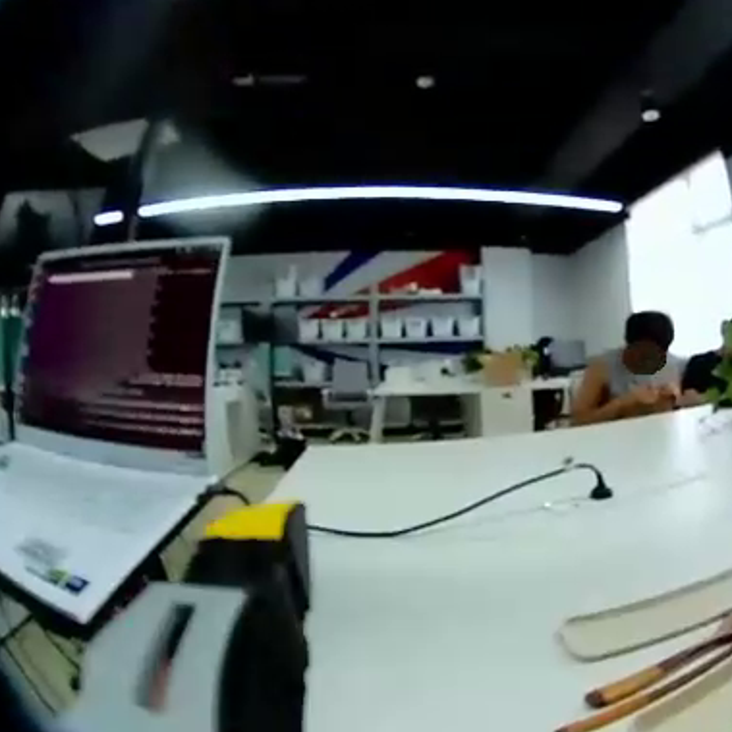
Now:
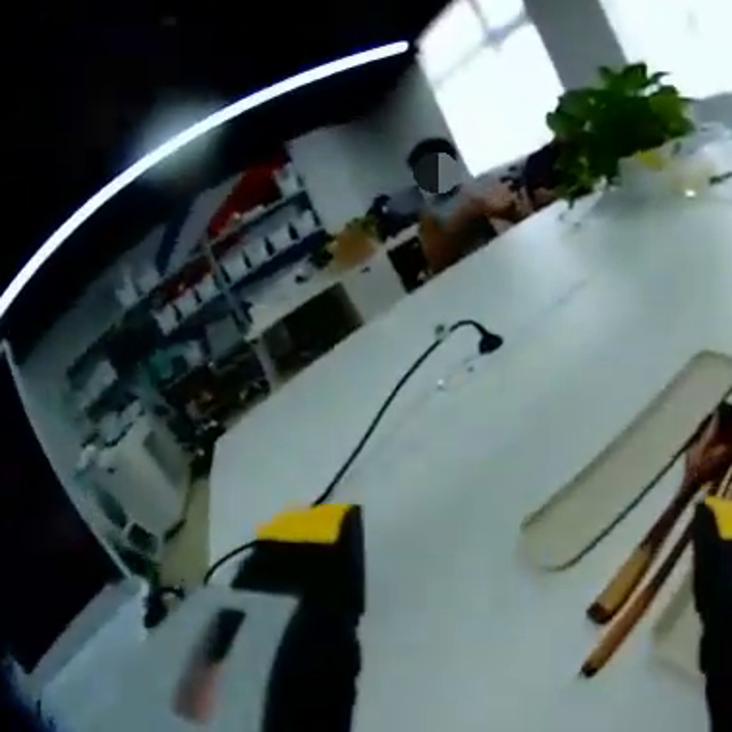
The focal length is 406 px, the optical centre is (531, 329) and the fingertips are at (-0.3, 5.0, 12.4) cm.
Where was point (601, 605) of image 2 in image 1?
[601, 694]
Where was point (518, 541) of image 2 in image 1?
[558, 630]
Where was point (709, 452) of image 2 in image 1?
out of view
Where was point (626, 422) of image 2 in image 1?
[685, 584]
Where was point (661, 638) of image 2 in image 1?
[643, 729]
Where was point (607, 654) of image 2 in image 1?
[586, 729]
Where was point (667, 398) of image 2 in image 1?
[723, 579]
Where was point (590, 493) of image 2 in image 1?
[635, 618]
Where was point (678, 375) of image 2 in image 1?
out of view
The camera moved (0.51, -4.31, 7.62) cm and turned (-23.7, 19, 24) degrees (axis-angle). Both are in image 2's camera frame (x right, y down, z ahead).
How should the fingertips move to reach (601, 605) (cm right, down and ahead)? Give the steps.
Match in image 1: (601, 694)
Lens distortion: too large to triangulate
Estimated depth ≈ 19.3 cm
Right of the camera ≈ 4.1 cm
Down from the camera ≈ 16.0 cm
Offset = (right, down, depth) - fingertips = (4.1, 16.0, 19.3) - (-0.3, 5.0, 12.4) = (4.4, 11.0, 6.9) cm
Between the fingers? no
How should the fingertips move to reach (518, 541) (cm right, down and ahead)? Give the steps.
Match in image 1: (558, 630)
Lens distortion: too large to triangulate
Estimated depth ≈ 26.6 cm
Right of the camera ≈ -0.9 cm
Down from the camera ≈ 15.4 cm
Offset = (right, down, depth) - fingertips = (-0.9, 15.4, 26.6) - (-0.3, 5.0, 12.4) = (-0.6, 10.4, 14.2) cm
Between the fingers? no
